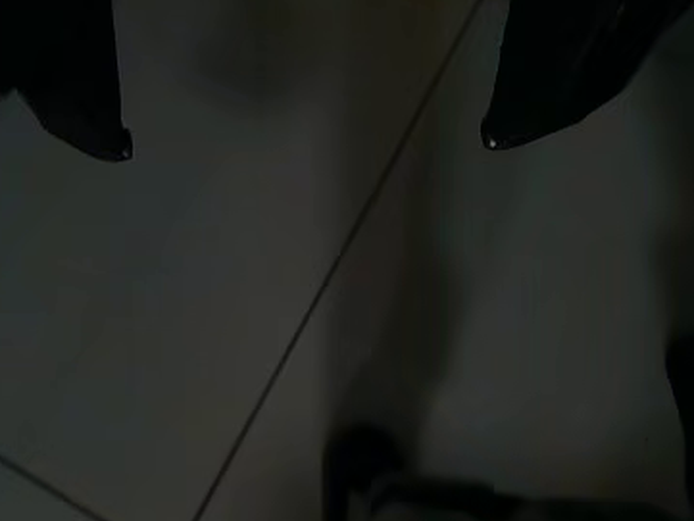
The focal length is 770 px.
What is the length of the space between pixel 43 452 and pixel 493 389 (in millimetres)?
340

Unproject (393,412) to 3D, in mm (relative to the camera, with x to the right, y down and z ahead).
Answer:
(33, 113, 579)

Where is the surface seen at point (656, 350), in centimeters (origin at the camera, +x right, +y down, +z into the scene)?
(23.0, 6.7, 60.5)

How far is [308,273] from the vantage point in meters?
0.61

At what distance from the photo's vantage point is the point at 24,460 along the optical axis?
21.57 inches

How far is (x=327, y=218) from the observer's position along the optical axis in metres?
0.63

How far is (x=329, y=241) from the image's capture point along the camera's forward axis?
62.1 cm

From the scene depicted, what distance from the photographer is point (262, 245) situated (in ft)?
2.02

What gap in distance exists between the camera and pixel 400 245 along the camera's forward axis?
2.044 feet

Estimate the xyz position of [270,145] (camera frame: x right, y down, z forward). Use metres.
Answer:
(-0.066, -0.099, 0.648)

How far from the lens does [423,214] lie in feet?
2.08

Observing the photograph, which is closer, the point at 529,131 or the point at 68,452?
the point at 529,131

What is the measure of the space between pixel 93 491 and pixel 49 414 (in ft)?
0.23

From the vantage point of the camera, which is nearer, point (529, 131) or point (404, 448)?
point (529, 131)

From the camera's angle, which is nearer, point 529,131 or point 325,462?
point 529,131

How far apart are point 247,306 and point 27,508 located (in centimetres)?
22.1

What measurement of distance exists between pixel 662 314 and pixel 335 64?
1.109 ft

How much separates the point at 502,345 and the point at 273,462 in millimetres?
195

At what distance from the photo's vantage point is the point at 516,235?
634mm

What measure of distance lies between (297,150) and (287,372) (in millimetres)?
190

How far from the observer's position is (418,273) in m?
0.62
